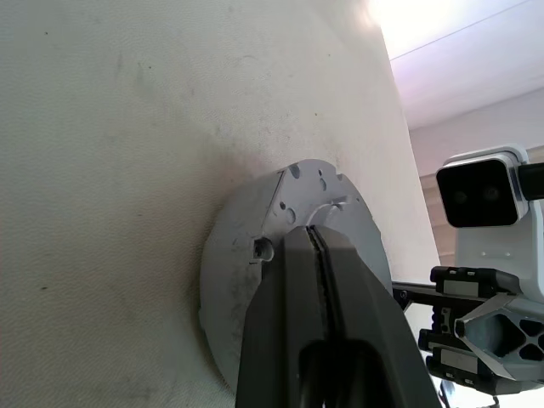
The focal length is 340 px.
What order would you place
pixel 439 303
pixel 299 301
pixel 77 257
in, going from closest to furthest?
pixel 299 301, pixel 77 257, pixel 439 303

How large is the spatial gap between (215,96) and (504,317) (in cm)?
15.0

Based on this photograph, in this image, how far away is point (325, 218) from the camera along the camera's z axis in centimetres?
12.4

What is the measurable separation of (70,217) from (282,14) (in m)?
0.21

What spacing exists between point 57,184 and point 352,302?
7.7cm

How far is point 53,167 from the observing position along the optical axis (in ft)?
0.28

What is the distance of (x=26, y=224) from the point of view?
7.7 centimetres

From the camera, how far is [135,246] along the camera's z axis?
0.322ft

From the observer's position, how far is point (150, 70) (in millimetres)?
118

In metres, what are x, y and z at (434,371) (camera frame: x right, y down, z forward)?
(0.086, 0.087, 0.174)

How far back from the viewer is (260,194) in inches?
4.33

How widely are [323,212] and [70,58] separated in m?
0.09

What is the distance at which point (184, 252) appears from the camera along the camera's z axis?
0.371 feet

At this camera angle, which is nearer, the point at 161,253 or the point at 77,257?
the point at 77,257

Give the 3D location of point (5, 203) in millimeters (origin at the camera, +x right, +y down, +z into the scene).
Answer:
(-60, -1, 74)

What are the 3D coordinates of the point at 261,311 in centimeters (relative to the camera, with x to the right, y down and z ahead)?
(-0.2, 2.1, 6.5)

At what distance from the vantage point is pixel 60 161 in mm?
86

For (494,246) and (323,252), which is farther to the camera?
(494,246)

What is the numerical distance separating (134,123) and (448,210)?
0.604 ft

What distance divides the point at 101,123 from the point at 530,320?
17.2cm

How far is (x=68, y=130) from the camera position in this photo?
0.292 ft

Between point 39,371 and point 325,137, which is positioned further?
point 325,137

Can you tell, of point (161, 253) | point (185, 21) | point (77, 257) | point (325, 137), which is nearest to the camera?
point (77, 257)
